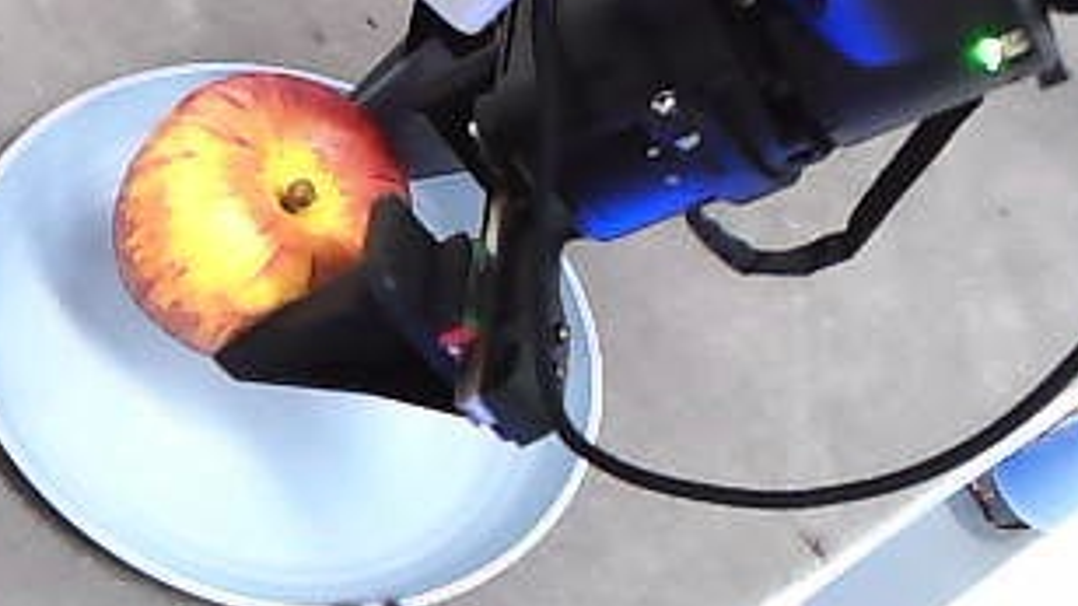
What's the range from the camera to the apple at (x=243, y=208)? It's 40.2 cm away.
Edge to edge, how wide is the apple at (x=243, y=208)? Roughly 7.7 cm.
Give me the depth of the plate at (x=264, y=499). Estimated at 46.0 cm.
